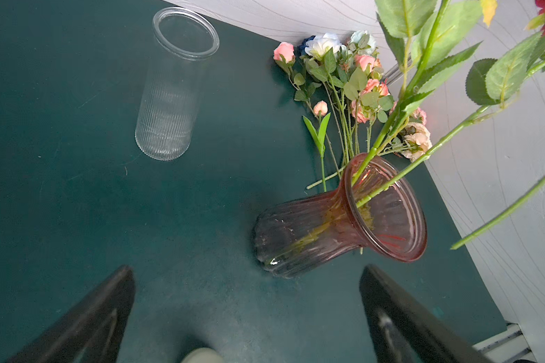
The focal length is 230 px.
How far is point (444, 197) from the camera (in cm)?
69.1
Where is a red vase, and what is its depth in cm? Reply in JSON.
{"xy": [309, 230], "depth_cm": 26.7}
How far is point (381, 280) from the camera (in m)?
0.083
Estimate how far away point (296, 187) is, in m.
0.459
